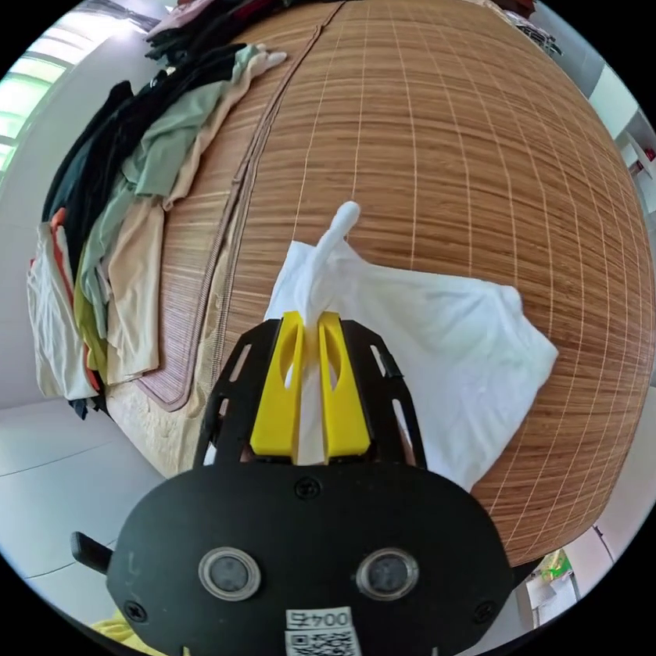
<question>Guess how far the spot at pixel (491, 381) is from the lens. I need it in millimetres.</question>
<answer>Depth: 198 mm.</answer>
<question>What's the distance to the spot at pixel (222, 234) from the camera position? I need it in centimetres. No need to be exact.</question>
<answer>It's about 31 cm away.</answer>
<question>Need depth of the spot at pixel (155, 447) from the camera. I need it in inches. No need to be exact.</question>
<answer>The depth is 12 in.</answer>
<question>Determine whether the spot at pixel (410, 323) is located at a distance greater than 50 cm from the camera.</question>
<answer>no</answer>
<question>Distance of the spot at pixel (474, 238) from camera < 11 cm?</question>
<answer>no</answer>
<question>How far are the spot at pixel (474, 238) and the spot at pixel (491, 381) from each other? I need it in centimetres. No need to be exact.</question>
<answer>roughly 17 cm</answer>
